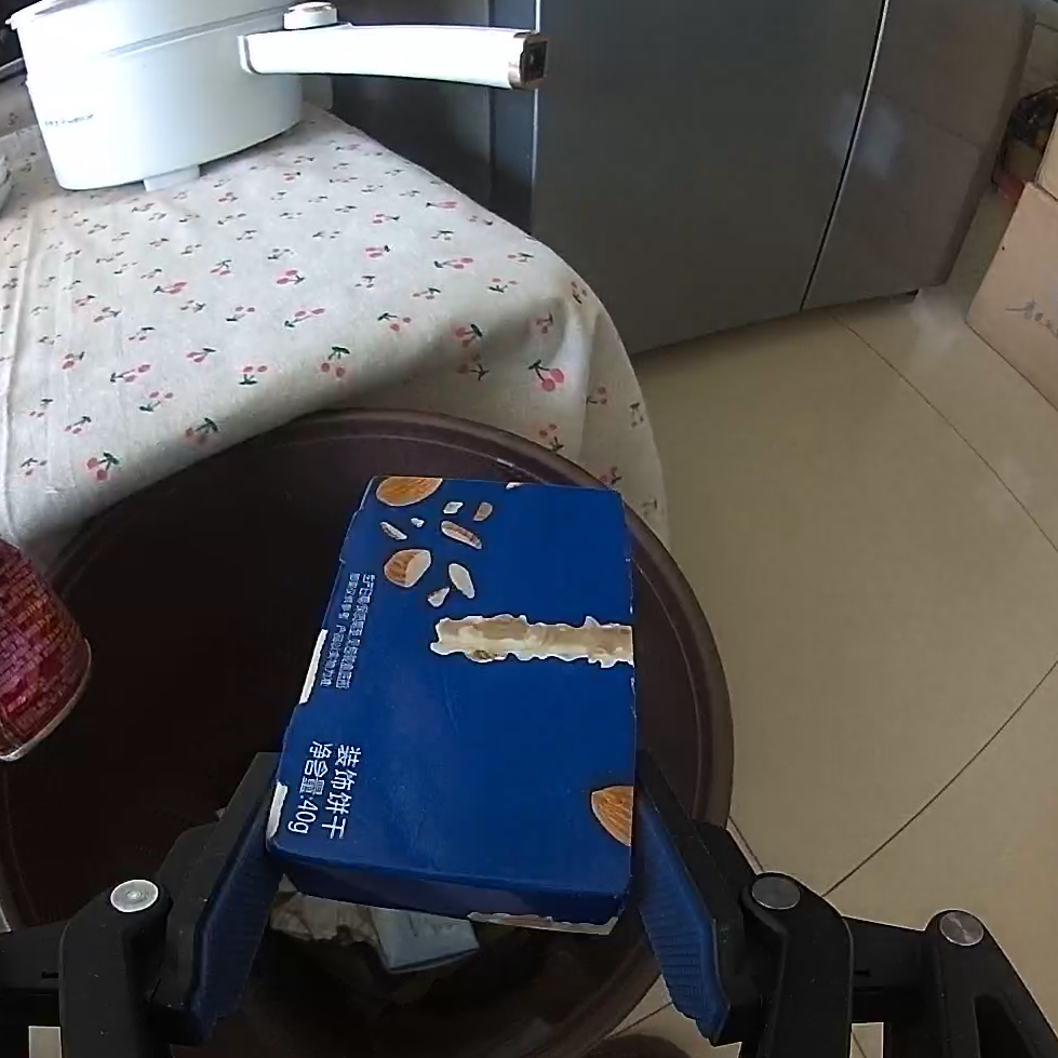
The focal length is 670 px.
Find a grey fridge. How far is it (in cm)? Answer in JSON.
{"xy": [766, 111], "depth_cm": 43.9}
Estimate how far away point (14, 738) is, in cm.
15.4
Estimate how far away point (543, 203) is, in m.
0.454
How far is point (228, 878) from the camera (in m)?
0.080
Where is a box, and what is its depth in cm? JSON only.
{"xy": [454, 769], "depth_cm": 10.4}
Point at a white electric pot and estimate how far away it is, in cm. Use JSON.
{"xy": [160, 67], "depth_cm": 30.7}
